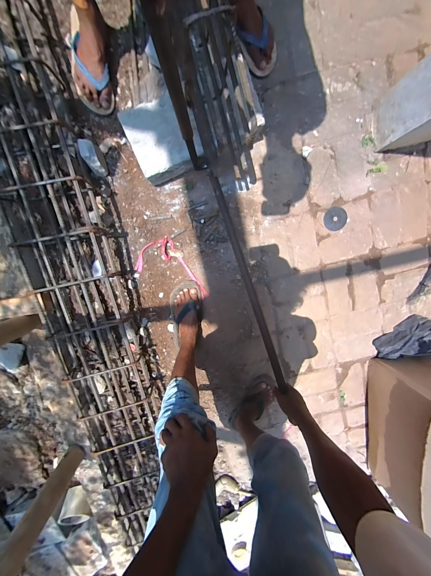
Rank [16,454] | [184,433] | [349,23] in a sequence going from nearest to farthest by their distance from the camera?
[184,433]
[349,23]
[16,454]

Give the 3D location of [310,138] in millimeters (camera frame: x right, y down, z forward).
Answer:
(342, -535, 763)

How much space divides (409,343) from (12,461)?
1.70 meters

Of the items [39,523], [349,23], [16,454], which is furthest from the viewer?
[16,454]

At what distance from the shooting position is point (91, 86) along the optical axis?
0.65 meters

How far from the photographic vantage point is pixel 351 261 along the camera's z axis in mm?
846

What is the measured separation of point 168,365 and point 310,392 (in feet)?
2.07

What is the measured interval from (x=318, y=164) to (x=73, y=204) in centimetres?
87.0

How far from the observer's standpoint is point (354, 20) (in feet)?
2.36

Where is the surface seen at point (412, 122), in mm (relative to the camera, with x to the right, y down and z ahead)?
(570, -477, 617)

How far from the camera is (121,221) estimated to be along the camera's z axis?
781 mm

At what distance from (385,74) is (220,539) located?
1.37 metres

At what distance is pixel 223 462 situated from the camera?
1.00 m

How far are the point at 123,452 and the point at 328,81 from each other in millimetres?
1583

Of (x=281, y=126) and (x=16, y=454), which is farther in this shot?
(x=16, y=454)

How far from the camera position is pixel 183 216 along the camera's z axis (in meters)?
0.79

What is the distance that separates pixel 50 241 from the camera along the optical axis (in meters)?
0.72

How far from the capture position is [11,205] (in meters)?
0.68

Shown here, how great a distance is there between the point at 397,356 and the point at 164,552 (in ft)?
3.30

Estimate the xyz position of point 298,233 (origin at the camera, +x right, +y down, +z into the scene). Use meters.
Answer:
(0.321, -0.208, 0.821)

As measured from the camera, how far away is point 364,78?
0.74 m

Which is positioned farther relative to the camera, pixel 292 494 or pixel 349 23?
pixel 349 23
